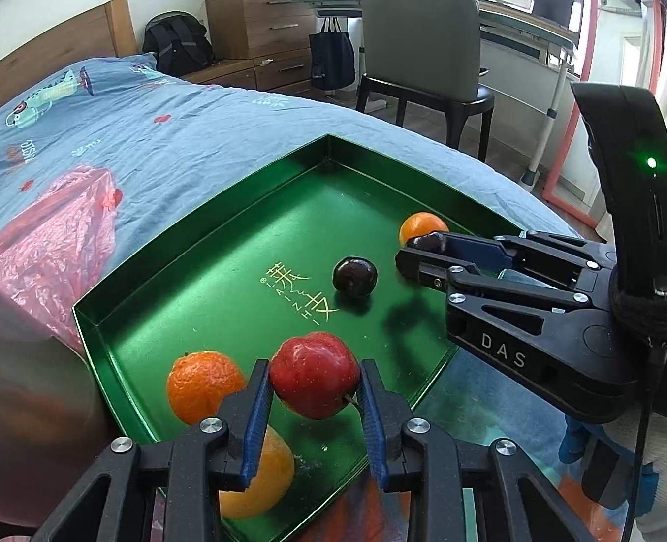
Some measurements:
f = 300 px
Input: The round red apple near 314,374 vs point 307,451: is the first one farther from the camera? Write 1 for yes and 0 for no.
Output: 0
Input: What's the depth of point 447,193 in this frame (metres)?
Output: about 0.250 metres
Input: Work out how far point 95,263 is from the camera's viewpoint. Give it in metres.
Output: about 0.222 metres
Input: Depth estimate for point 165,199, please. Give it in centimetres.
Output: about 28.5 centimetres
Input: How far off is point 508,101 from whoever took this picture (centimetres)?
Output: about 111.9 centimetres
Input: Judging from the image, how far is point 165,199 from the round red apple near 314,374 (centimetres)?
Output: about 28.0 centimetres
